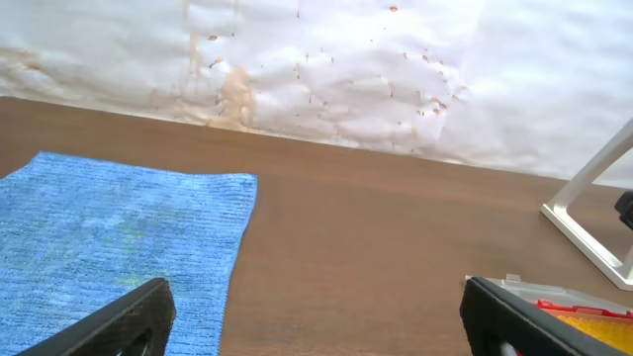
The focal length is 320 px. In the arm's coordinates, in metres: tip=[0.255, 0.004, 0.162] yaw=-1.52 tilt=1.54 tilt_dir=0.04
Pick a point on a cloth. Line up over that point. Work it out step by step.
Cloth: at (111, 223)
Where the gripper would land: below the picture
Offset right in the picture: about -0.202 m
Offset up in the picture: about 0.200 m
Picture right, in the arm's axes = (cos(yaw), sin(yaw)) = (cos(-1.52), sin(-1.52)) = (0.051, -0.999)
Picture up, in the arm's axes = (-sin(yaw), cos(yaw)) = (0.999, 0.051)
Move = offset right * picture right + offset up * picture up = -0.202 * (0.051, -0.999) + 0.200 * (0.999, 0.051) = (0.189, 0.212) m
Goal = tip + move = (0.255, 0.004) + (0.189, 0.212) = (0.444, 0.216) m
Distance to move = sqrt(0.189^2 + 0.212^2) = 0.284 m
Lined up before the move (within 0.02 m)? 0.284 >= 0.02, so no
